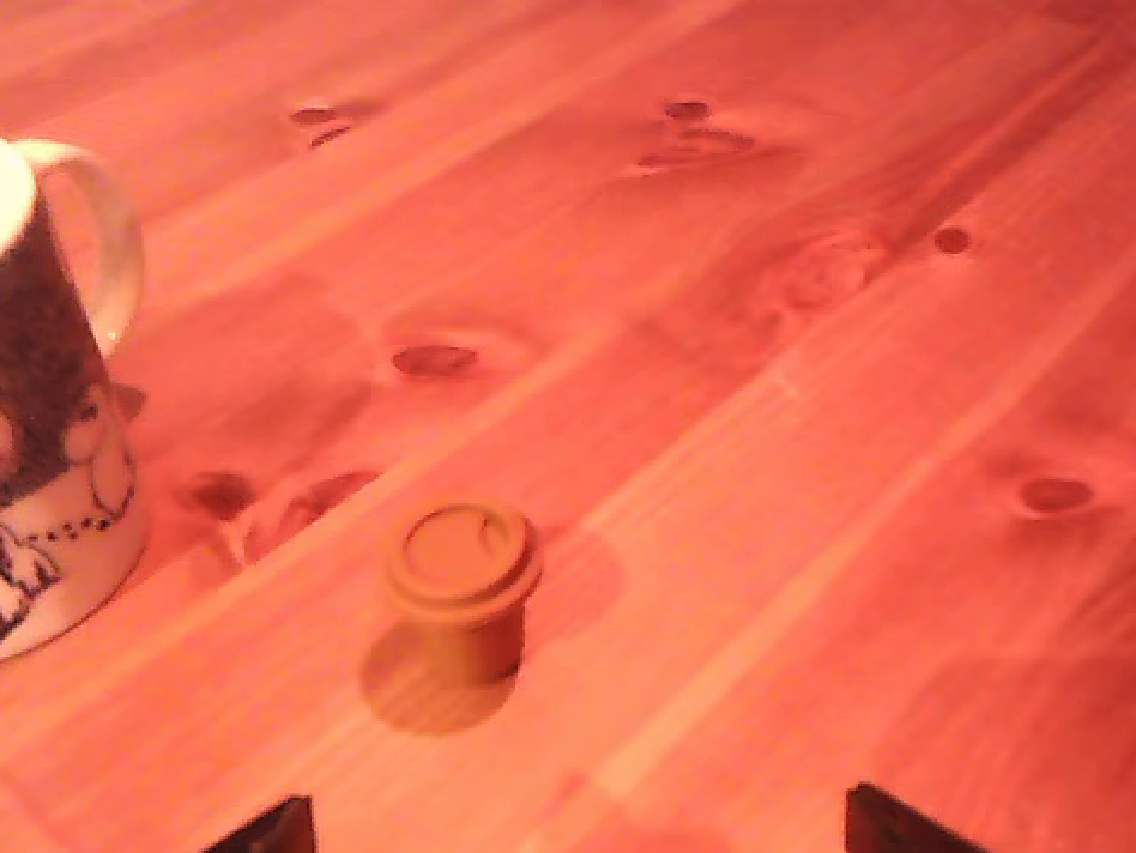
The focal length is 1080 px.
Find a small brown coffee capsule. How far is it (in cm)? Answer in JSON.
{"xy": [463, 561], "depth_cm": 19.4}
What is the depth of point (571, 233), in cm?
32.2
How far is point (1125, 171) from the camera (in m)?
0.324
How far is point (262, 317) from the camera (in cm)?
30.3
